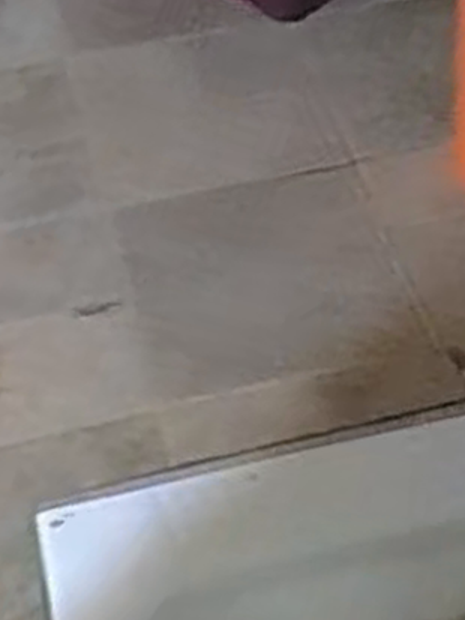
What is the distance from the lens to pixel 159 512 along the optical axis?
3.466 ft

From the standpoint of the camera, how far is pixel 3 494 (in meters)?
1.085

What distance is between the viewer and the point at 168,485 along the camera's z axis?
3.497 ft

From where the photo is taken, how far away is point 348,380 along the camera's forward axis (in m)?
1.153

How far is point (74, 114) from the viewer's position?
1.444 m

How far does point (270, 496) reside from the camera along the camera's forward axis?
1063mm

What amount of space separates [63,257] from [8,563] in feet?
1.216

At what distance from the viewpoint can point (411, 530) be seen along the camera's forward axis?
1.063 m

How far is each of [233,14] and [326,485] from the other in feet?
2.530

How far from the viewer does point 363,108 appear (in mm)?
1455

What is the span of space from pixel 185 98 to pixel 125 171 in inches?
7.04

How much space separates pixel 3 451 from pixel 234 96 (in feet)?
1.972

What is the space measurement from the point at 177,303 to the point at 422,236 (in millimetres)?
296

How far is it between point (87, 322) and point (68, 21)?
555 millimetres

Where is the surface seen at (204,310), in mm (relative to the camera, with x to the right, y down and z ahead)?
(-29, 0, 1236)

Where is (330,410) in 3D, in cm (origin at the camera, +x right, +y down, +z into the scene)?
(9.6, 9.8, 112.9)

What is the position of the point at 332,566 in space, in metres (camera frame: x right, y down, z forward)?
(0.091, 0.234, 1.066)

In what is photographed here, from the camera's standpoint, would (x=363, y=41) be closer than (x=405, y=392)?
No

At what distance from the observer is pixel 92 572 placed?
1.038m
